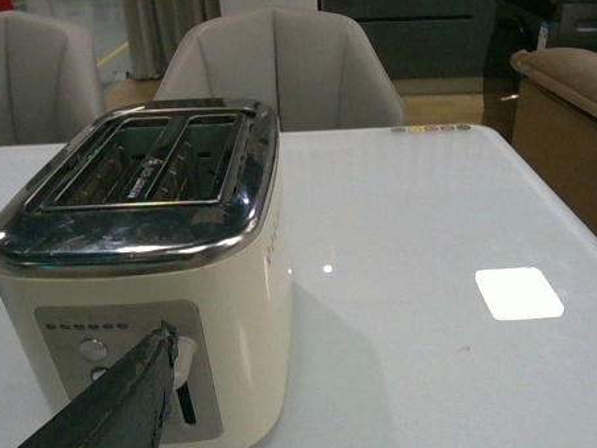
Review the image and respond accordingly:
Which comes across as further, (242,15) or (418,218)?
(242,15)

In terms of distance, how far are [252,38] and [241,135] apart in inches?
28.61

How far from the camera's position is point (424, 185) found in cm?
70.8

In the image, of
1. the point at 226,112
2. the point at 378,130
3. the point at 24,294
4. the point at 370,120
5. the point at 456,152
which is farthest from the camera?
the point at 370,120

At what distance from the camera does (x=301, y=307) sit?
0.507 m

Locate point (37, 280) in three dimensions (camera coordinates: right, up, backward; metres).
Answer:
(-0.127, -0.028, -0.262)

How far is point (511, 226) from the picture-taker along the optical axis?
61.1cm

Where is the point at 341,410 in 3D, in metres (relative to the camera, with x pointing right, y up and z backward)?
(0.033, -0.142, -0.403)

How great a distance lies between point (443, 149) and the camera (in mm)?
801

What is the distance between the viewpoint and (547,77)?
1.515 meters

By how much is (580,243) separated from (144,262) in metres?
0.504

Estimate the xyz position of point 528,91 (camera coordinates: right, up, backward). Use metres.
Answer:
(0.745, 0.427, -1.646)

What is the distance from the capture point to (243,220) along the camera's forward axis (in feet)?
0.924

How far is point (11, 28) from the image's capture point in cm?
103.7

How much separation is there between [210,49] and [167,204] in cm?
81.4

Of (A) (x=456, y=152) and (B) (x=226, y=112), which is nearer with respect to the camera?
(B) (x=226, y=112)

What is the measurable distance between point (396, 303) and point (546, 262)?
17.9cm

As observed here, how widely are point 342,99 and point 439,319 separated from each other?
2.137ft

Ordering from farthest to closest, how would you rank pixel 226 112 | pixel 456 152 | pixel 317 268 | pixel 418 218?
pixel 456 152 → pixel 418 218 → pixel 317 268 → pixel 226 112

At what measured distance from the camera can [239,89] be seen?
1.055m

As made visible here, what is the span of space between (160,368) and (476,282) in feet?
1.573

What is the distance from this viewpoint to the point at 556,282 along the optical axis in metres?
0.521

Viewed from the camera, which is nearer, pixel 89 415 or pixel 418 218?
pixel 89 415
